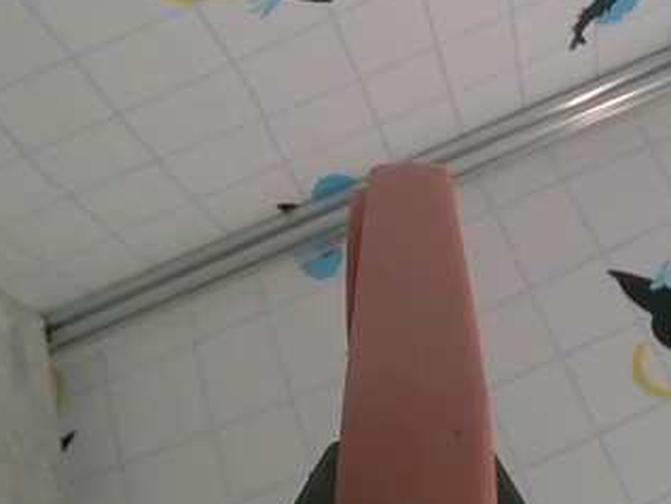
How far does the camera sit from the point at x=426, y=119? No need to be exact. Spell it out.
Seventy-eight centimetres.
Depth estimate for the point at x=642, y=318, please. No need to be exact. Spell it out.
Seventy-three centimetres.
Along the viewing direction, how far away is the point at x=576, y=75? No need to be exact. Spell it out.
Seventy-nine centimetres.
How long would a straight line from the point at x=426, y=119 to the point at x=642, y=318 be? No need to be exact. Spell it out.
Twenty-seven centimetres.
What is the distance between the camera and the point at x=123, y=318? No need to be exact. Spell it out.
Eighty-five centimetres.
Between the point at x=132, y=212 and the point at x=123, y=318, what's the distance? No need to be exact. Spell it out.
Fourteen centimetres.
